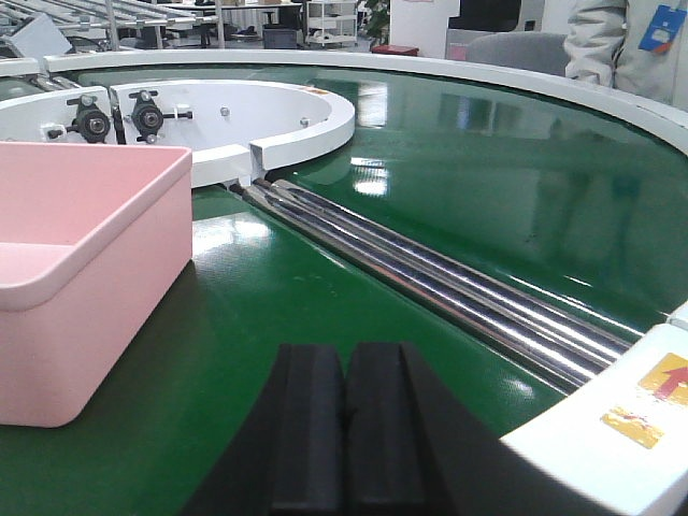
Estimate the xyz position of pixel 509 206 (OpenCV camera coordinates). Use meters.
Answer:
(0.190, -0.040, 0.613)

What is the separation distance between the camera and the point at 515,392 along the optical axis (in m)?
0.341

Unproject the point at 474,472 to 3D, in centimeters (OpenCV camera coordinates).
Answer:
(1.8, 3.2, 7.3)

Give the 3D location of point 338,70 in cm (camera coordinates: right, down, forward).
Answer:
(-1.6, -47.8, 148.3)

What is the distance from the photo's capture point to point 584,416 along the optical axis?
259 mm

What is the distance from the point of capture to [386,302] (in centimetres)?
42.8

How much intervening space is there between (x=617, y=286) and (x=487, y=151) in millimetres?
389

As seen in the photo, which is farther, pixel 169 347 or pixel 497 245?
pixel 497 245

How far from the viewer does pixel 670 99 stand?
3.348ft

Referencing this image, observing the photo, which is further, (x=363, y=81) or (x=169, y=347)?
(x=363, y=81)

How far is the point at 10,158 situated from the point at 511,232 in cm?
47.9

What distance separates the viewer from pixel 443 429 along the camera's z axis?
0.085m

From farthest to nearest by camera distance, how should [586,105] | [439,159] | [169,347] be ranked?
[586,105] → [439,159] → [169,347]

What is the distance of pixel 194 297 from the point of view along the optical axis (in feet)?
1.410

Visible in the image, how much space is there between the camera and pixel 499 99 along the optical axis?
1.137 meters

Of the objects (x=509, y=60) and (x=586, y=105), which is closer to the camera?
(x=586, y=105)

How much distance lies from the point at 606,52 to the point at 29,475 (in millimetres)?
1231

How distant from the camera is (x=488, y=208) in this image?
0.610 m

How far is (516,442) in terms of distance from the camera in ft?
0.861

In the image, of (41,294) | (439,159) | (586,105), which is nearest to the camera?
(41,294)

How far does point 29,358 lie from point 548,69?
1.738 m

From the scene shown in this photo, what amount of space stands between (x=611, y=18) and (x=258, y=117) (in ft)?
2.483

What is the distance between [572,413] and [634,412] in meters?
0.029
